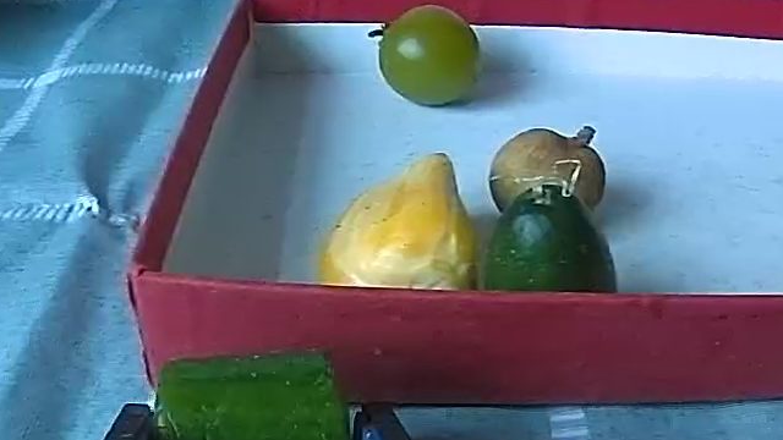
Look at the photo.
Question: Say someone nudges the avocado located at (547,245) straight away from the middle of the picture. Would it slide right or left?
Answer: right

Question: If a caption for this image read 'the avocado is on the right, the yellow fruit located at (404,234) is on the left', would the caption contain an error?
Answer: no

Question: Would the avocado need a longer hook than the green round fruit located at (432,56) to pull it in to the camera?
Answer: no

